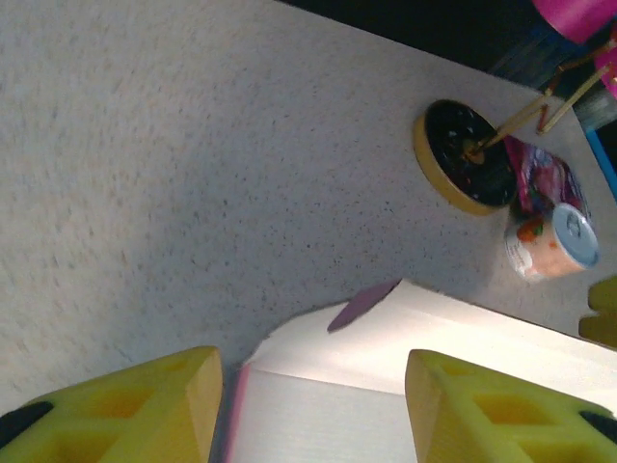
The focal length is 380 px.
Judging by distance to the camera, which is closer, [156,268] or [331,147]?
[156,268]

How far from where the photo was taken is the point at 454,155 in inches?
17.25

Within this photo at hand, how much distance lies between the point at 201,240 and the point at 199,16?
238 millimetres

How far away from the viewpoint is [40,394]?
21.0cm

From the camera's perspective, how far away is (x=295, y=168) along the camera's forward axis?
35.3cm

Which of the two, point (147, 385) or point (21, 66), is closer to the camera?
point (147, 385)

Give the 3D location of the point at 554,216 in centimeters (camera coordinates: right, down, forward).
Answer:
(27.1, -1.6, 40.9)

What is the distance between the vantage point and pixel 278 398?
267mm

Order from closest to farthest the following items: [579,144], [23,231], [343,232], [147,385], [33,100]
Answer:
1. [147,385]
2. [23,231]
3. [33,100]
4. [343,232]
5. [579,144]

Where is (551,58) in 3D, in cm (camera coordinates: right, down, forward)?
(39.3, -27.9, 59.9)

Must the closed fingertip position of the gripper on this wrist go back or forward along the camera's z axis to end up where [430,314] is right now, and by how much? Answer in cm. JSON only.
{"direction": "forward", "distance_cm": 4.5}

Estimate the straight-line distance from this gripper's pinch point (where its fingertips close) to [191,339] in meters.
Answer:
0.187

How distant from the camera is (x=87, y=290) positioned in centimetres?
24.0

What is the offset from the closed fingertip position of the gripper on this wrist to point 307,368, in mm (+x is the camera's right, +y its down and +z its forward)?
(-2, 61, 165)

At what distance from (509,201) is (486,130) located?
103 mm

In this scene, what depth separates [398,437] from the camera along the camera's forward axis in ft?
0.971

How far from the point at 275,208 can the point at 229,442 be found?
0.587 feet

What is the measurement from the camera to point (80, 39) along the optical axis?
1.002 feet

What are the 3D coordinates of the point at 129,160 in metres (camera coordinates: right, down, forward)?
(-0.136, -0.054, 0.285)

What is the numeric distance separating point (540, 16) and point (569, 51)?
11.4 centimetres

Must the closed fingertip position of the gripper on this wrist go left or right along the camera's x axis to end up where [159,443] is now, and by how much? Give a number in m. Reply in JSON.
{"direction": "left", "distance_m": 0.025}

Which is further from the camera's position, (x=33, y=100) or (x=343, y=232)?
(x=343, y=232)

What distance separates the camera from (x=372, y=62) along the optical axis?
0.472m

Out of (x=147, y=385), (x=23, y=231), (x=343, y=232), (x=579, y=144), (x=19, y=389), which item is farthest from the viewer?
(x=579, y=144)

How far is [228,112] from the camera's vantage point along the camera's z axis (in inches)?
13.52

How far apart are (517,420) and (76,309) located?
0.247 m

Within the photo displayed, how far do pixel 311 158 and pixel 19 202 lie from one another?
23.4 centimetres
